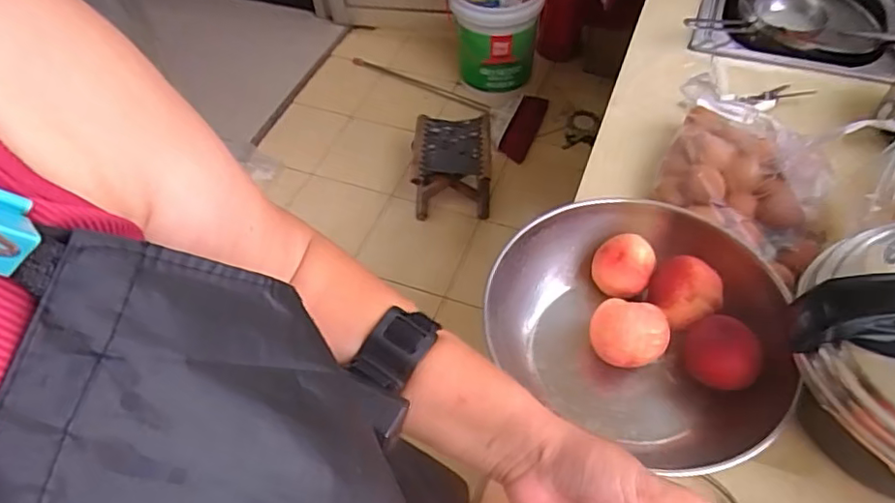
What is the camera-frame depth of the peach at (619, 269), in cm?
66.3
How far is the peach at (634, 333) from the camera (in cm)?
61.6
